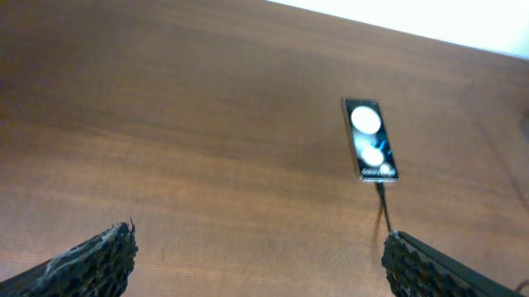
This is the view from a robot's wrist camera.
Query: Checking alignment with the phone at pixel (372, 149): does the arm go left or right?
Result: Right.
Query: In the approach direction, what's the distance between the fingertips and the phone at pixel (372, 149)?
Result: ~34.9 centimetres.
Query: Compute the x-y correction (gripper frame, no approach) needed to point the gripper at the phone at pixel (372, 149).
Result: Right: 18.7 centimetres, down: 13.5 centimetres.
